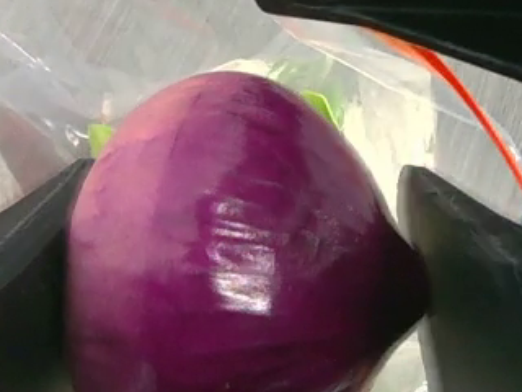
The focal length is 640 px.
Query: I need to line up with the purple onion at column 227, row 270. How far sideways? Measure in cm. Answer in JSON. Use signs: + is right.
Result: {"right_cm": -0.3}
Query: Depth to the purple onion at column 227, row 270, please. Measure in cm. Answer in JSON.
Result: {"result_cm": 9.9}
